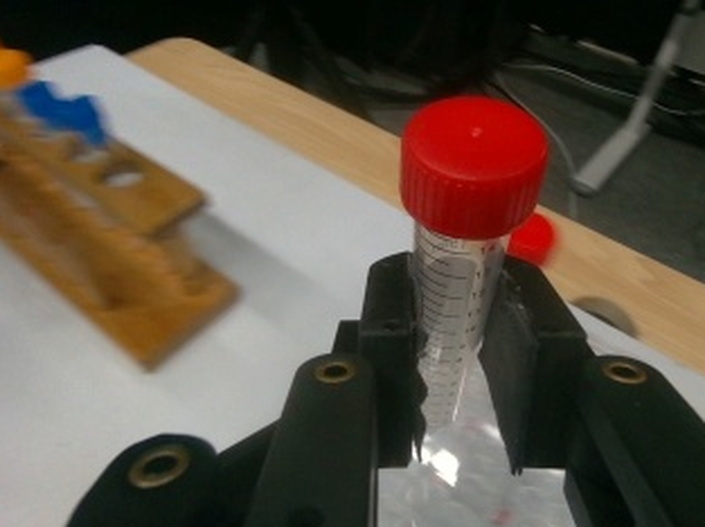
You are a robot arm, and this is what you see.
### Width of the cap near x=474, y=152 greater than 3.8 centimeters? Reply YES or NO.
NO

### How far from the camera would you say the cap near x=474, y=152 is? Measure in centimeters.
Approx. 6 centimeters

